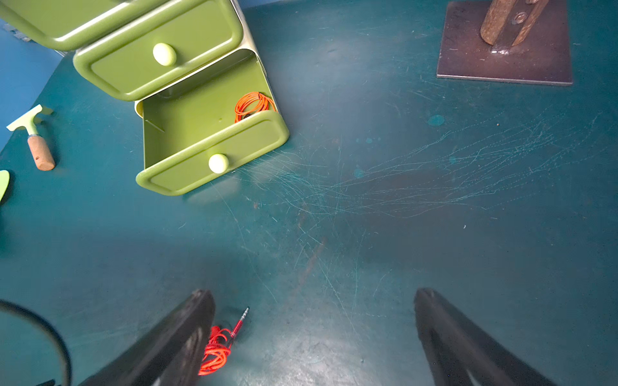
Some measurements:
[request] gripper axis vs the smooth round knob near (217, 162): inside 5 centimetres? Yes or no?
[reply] no
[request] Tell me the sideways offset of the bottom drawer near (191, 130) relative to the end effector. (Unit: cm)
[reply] 20 centimetres to the left
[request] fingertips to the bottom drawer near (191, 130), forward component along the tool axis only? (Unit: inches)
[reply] 12 inches
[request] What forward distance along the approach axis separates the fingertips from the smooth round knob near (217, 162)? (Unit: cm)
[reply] 20 centimetres
